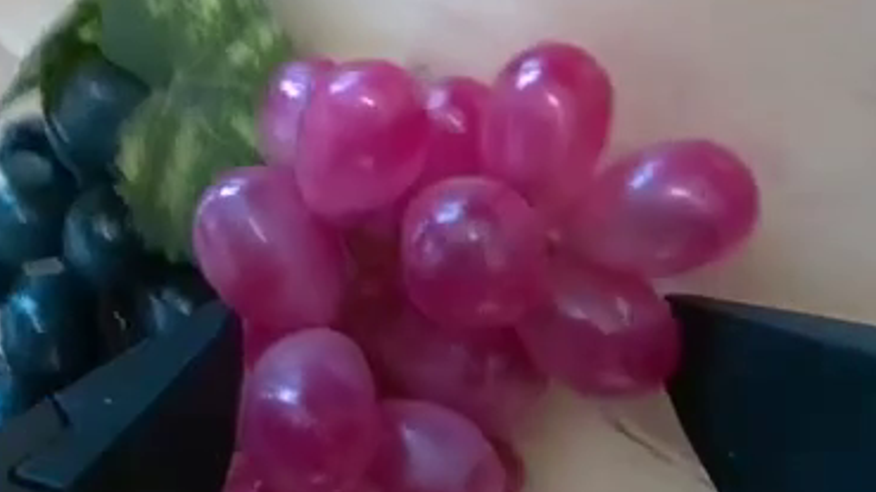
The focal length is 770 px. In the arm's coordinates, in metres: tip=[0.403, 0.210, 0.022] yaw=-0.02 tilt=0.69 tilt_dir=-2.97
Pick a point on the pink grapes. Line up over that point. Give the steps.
Pink grapes: pixel (438, 281)
Where the gripper would land: (456, 327)
Error right in the image ≈ 0.004 m
Error up in the image ≈ 0.014 m
Image right, in the arm's axes = (cos(yaw), sin(yaw)) = (cos(-0.02), sin(-0.02)) = (1.000, -0.020)
Image up, in the arm's axes = (-sin(yaw), cos(yaw)) = (0.020, 1.000)
Move = error right * image right + error up * image up = 0.004 * (1.000, -0.020) + 0.014 * (0.020, 1.000) = (0.004, 0.014) m
Target = tip + move = (0.403, 0.210) + (0.004, 0.014) = (0.407, 0.224) m
Distance to move = sqrt(0.004^2 + 0.014^2) = 0.015 m
Lined up already (within 0.02 m)? 0.015 < 0.02, so yes
